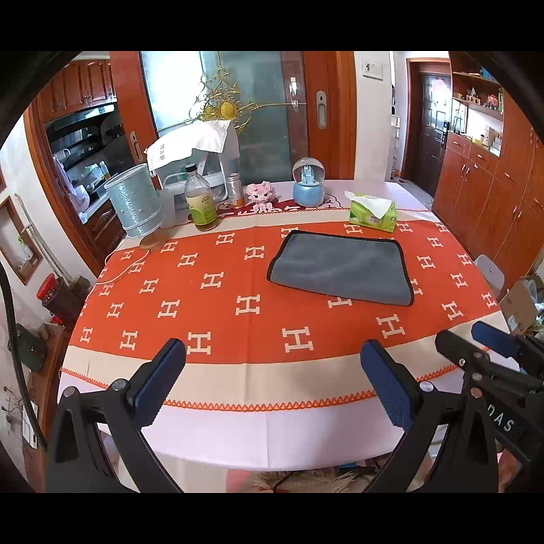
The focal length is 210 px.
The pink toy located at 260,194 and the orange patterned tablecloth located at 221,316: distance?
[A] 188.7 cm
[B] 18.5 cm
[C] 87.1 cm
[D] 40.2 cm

[D] 40.2 cm

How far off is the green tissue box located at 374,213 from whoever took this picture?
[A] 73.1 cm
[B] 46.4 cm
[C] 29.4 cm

[B] 46.4 cm

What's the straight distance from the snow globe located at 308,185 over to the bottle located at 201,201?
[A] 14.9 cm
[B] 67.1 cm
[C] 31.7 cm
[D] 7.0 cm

[C] 31.7 cm

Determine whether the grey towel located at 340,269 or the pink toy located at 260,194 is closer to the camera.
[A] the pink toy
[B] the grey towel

[B] the grey towel

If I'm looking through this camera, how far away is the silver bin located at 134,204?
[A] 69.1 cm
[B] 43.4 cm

[B] 43.4 cm

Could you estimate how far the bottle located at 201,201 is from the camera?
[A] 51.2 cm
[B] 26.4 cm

[A] 51.2 cm

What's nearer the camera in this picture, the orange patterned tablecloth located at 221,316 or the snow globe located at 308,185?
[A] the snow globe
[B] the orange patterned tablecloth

[B] the orange patterned tablecloth

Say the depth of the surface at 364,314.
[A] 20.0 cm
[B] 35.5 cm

[B] 35.5 cm

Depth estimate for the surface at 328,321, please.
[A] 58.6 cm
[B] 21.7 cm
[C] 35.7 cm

[C] 35.7 cm

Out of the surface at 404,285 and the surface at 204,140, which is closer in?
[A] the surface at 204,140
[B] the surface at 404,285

[B] the surface at 404,285

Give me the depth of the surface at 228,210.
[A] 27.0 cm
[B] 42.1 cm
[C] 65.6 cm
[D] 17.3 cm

[C] 65.6 cm

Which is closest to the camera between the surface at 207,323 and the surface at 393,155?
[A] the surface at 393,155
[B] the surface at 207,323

[B] the surface at 207,323

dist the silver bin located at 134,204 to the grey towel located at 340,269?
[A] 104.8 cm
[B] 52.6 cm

[B] 52.6 cm

